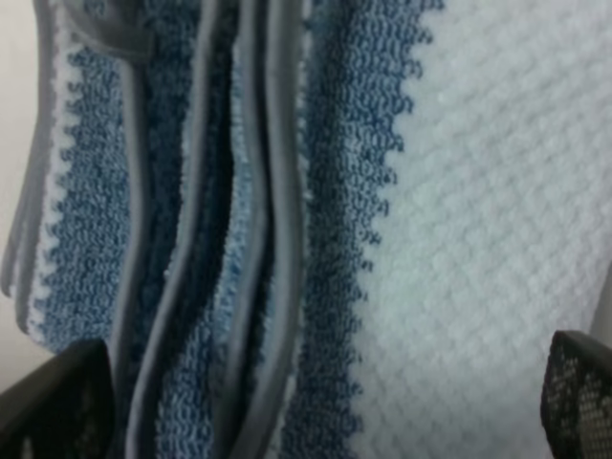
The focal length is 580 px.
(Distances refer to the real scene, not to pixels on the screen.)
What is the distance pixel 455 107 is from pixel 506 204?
3.0 cm

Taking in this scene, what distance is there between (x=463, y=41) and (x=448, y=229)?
48mm

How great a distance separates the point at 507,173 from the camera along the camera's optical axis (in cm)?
15.6

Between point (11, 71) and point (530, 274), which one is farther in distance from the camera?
point (11, 71)

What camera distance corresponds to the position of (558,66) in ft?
0.50

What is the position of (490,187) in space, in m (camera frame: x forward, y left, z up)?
(0.156, -0.049, 0.012)

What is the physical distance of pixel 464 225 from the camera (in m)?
0.16

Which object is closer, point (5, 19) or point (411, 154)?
point (411, 154)

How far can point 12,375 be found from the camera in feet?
0.77

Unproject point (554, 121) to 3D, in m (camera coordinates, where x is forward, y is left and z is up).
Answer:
(0.155, -0.065, 0.029)

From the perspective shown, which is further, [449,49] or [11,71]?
[11,71]

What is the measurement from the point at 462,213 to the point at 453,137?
21mm

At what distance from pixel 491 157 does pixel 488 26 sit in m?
0.03

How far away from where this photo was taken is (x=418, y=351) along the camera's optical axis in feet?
0.53

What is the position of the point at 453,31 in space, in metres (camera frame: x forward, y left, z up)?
(0.146, -0.036, 0.050)

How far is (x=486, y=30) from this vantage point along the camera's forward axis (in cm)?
14.7

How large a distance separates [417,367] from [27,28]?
17.0 cm

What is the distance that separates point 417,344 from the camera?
0.528 feet

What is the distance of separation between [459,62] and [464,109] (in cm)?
1.2

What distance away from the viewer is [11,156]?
0.21m

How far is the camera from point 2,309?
0.23 metres
